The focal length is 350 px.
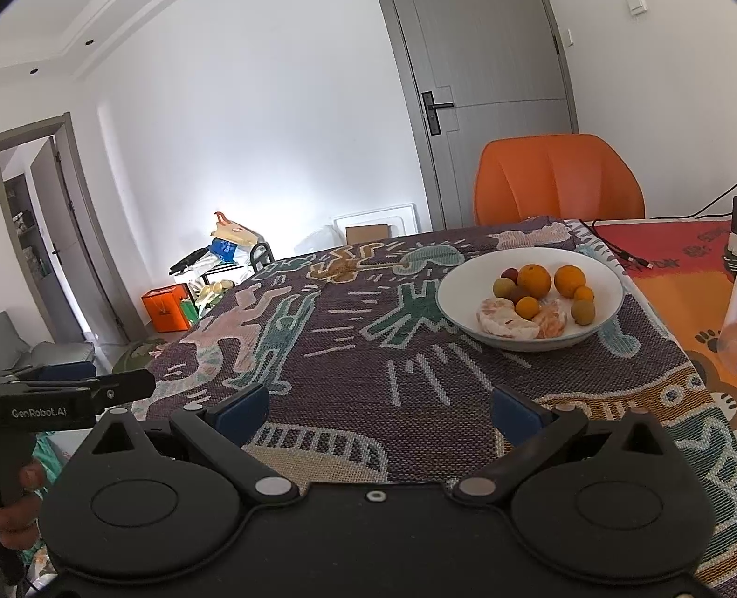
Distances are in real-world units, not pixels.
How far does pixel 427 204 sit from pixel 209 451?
6.162 feet

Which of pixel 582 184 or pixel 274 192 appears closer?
pixel 582 184

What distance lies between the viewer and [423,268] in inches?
21.06

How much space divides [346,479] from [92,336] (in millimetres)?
3819

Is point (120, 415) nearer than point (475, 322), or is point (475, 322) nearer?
point (120, 415)

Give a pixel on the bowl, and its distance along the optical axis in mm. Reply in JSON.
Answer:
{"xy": [460, 275], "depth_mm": 411}

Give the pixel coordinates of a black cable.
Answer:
(620, 254)

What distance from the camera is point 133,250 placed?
235.8 cm

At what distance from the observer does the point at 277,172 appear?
190.1 cm

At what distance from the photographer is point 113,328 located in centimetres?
247.7

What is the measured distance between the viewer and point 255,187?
6.466 feet

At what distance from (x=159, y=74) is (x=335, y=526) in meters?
2.668

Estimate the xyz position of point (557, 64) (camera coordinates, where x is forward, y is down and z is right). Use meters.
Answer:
(1.299, -1.226, 0.972)

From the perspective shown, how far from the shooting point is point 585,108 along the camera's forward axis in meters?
1.271

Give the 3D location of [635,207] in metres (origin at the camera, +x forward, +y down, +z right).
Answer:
(0.669, -0.237, 0.676)

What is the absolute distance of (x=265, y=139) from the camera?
181.5 cm

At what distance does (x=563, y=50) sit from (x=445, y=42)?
2.060 feet

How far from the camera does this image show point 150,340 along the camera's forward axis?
2440mm

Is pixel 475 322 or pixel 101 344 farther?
pixel 101 344

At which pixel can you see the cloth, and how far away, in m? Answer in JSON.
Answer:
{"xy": [344, 359], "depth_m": 0.375}

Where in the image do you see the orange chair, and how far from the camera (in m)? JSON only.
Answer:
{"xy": [558, 180], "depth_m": 0.796}

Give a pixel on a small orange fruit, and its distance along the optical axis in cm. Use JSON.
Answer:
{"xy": [528, 306], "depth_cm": 33.5}
